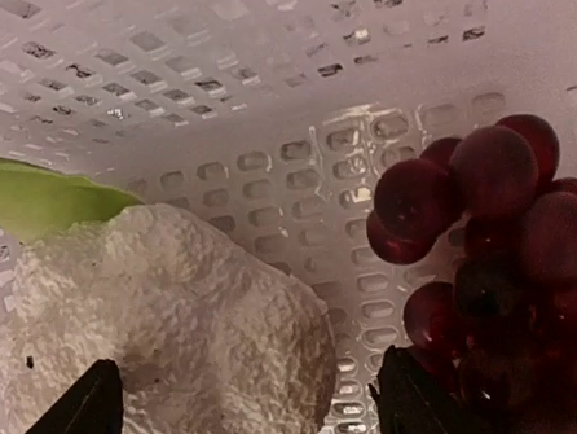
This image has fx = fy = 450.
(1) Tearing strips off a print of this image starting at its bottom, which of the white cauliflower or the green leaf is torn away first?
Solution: the white cauliflower
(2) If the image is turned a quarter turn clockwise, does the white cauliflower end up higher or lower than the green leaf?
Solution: lower
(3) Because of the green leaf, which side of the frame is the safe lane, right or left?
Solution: right
